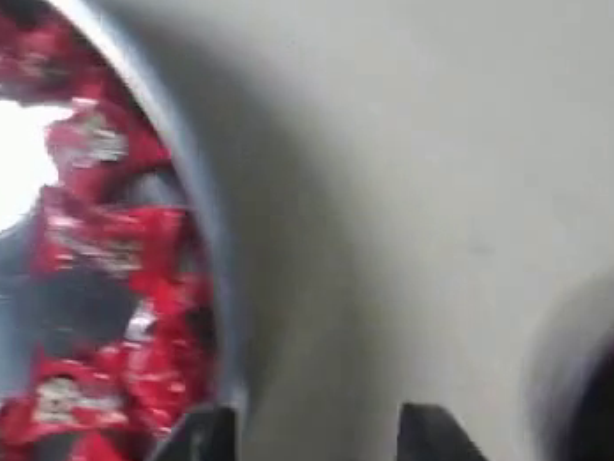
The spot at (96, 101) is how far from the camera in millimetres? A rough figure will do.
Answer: 247 mm or so.
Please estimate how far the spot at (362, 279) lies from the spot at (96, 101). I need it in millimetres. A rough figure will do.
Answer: Best guess: 91 mm.
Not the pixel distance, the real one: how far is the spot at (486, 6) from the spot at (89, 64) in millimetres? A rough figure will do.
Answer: ~113 mm
